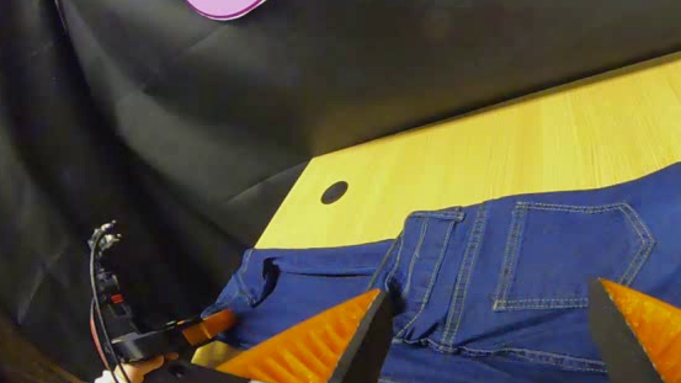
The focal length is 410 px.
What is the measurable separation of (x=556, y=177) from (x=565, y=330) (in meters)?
0.19

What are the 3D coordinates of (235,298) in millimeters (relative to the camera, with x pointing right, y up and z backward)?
(-159, -172, -532)

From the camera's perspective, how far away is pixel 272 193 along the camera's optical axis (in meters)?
0.82

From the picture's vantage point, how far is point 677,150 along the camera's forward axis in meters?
0.28

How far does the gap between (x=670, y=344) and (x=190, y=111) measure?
75.0 cm

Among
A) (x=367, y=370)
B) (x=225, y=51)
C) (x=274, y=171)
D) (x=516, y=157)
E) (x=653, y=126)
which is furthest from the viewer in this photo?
(x=274, y=171)

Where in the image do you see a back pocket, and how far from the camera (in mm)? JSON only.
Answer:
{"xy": [573, 253], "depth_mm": 291}

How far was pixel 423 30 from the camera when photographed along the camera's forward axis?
428mm

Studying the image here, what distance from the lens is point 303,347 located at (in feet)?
0.40

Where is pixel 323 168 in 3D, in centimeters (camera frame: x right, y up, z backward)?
(-2.9, 4.3, -66.0)

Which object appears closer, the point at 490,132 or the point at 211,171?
the point at 490,132

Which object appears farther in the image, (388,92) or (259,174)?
(259,174)

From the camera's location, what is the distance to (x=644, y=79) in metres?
0.37

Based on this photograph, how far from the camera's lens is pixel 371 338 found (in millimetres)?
132

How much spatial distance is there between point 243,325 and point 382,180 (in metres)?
0.29

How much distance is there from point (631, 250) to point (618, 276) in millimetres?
28

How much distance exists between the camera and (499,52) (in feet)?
1.36

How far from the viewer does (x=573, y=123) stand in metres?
0.40
